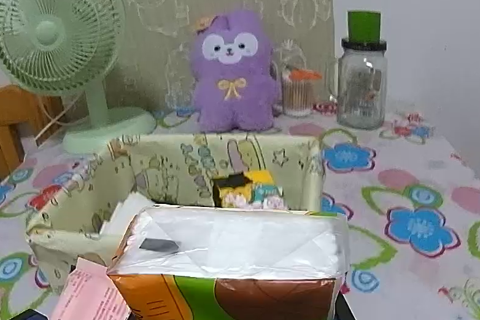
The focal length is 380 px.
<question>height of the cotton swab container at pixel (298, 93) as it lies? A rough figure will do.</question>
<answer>8 cm</answer>
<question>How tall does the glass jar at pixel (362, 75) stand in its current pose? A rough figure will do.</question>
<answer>13 cm</answer>
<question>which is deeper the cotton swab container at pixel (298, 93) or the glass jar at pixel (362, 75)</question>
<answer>The cotton swab container</answer>
